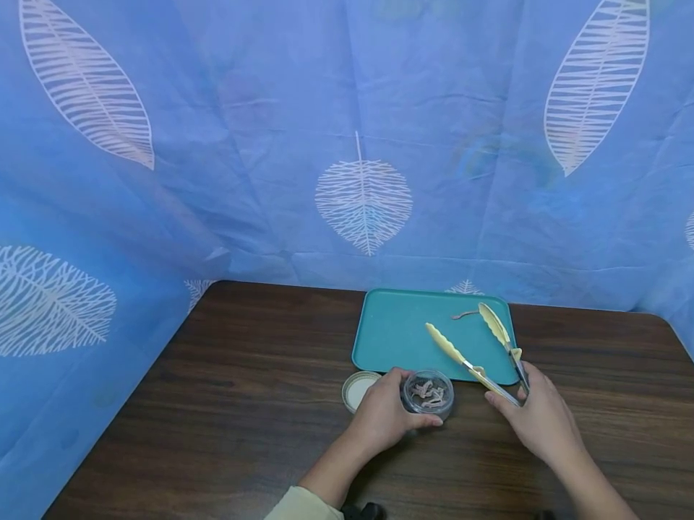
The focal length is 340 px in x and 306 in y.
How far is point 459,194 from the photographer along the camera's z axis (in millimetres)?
540

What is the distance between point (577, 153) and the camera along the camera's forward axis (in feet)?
1.421

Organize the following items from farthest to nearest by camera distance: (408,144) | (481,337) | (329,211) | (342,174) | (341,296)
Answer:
(341,296), (481,337), (329,211), (342,174), (408,144)

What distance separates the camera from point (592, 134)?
0.414m

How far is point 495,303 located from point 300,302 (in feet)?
1.399

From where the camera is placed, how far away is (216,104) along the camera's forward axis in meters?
0.470

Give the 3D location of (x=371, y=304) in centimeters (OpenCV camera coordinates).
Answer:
(5.3, 10.6, 73.6)

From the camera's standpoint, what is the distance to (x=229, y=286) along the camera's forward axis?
867 mm

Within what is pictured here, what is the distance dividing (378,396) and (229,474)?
255 mm

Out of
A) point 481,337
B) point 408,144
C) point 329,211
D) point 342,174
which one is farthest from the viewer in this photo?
point 481,337

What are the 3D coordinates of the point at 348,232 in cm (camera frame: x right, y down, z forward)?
(0.3, -5.7, 63.7)

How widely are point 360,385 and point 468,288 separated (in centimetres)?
31.6

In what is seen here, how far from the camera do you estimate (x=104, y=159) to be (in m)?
0.506

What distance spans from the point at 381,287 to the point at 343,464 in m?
0.397

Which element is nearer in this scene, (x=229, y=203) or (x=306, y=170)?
(x=306, y=170)

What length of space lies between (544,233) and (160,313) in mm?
707

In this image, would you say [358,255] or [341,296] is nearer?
[358,255]

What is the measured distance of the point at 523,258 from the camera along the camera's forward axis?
60.8cm

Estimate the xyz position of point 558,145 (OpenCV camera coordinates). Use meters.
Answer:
(0.276, -0.166, 0.425)

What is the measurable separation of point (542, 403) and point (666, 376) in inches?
13.90

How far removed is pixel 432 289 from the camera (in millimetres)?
735

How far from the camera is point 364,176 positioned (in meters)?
0.544

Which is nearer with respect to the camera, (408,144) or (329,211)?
(408,144)
